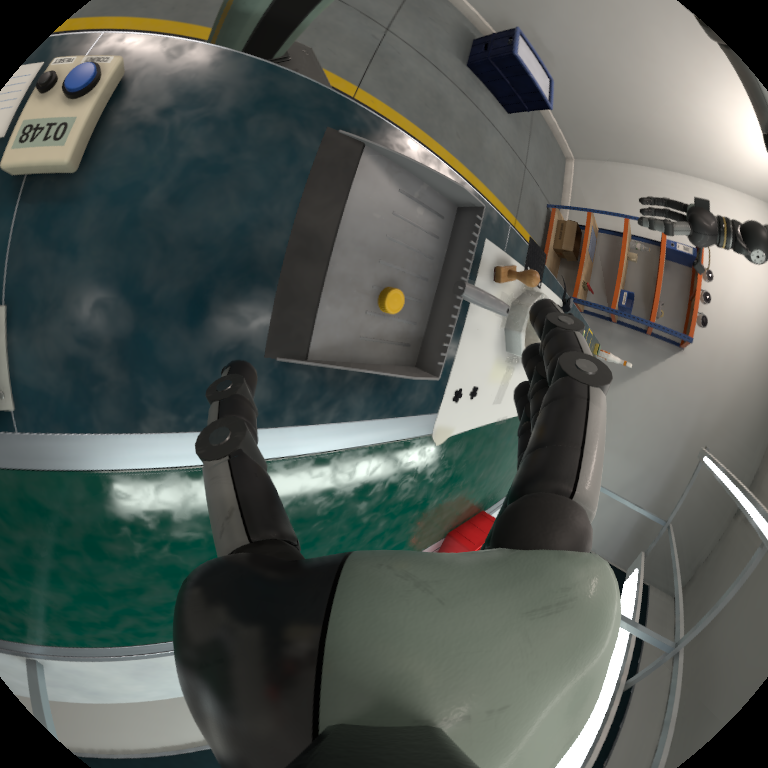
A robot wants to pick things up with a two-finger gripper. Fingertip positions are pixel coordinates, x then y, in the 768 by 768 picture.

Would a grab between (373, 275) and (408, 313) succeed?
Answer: Yes

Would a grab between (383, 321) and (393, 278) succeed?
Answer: Yes

